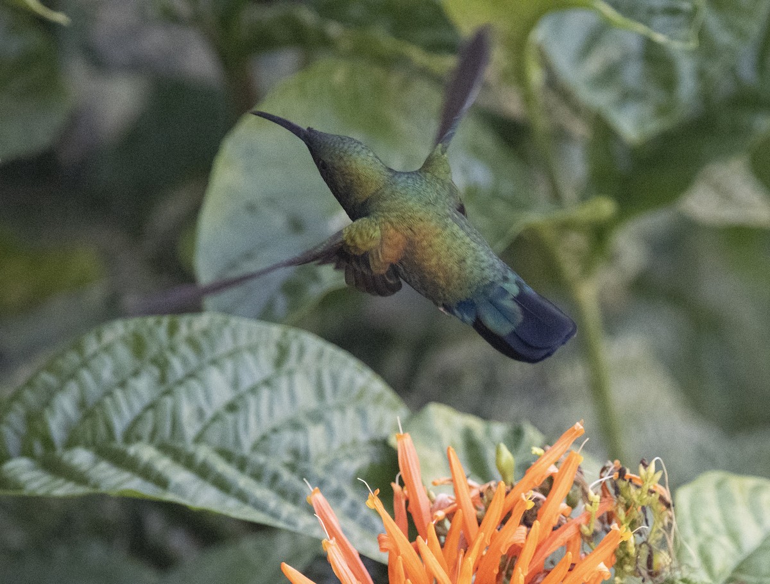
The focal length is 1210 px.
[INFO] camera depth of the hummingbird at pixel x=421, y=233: 32.0 cm.
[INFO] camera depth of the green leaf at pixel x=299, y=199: 47.0 cm.
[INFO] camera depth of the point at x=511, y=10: 50.5 cm.
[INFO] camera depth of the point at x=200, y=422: 42.0 cm.
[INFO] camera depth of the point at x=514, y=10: 50.5 cm.
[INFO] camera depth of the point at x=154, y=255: 69.9 cm.
